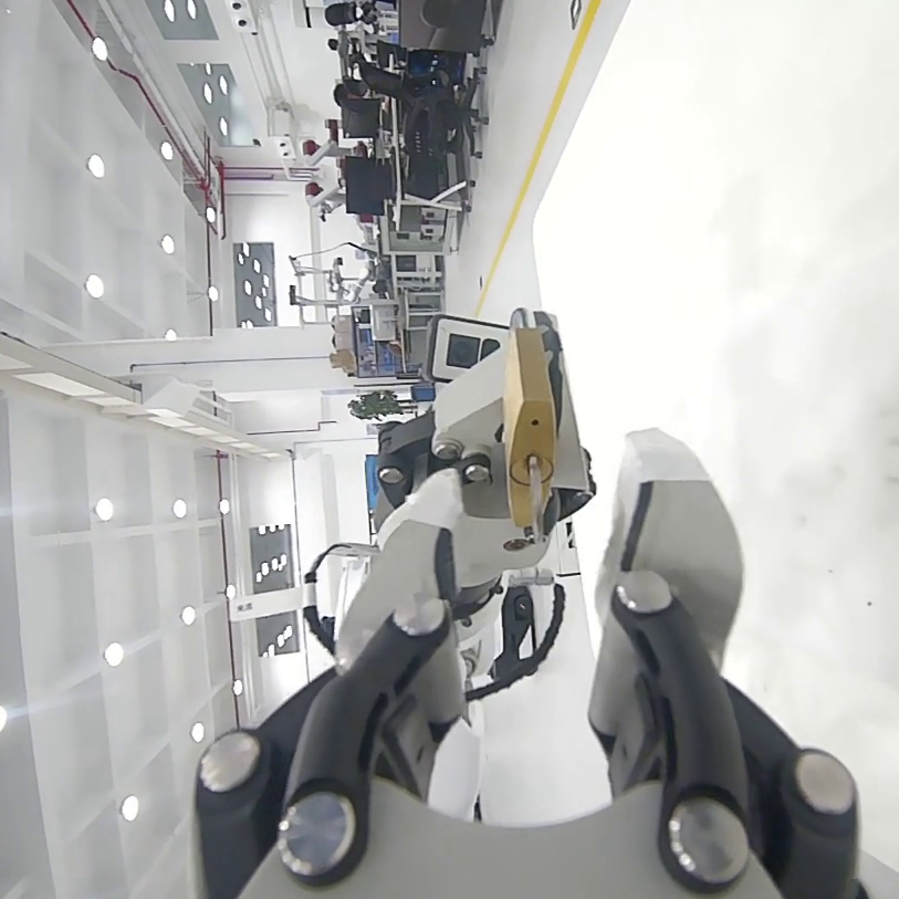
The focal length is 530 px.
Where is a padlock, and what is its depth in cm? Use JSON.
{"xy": [533, 404], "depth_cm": 12.7}
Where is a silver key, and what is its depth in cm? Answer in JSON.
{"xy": [537, 497], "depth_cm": 14.5}
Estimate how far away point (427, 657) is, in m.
0.08
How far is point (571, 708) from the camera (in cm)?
265.8
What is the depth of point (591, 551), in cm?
61.7
